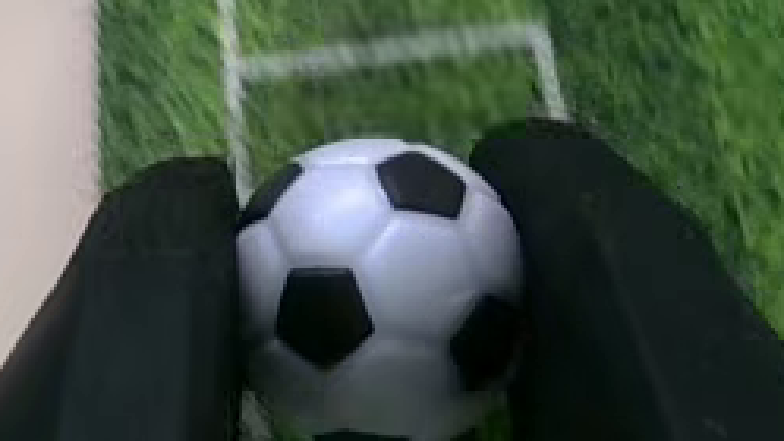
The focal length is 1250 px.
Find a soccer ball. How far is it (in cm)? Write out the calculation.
Pixel: (382, 288)
Edge pixels: (379, 140), (379, 436)
Size in the image = 436 - 140 = 296 px
Physical size ~ 2.0 cm
Depth = focal length * physical size / size in the image = 1250 * 2.0 / 296 = 8.4 cm
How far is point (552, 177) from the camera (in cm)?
8.6
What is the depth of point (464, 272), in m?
0.083
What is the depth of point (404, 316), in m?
0.082
